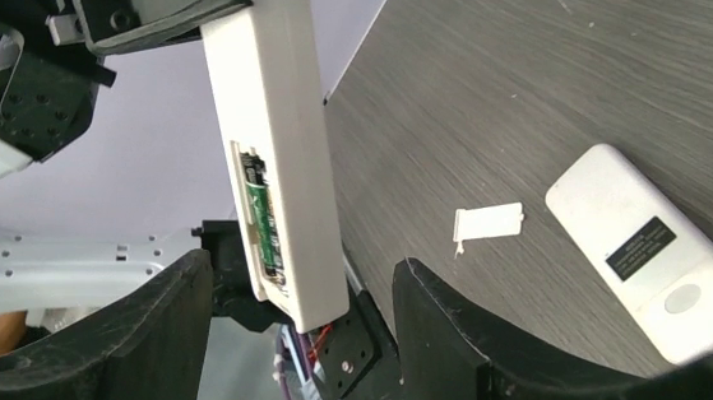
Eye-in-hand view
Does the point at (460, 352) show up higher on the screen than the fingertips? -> no
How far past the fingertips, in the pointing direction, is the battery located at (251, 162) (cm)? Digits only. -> 3.1
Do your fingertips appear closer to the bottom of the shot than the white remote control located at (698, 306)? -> no
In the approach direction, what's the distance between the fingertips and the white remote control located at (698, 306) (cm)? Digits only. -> 4.9
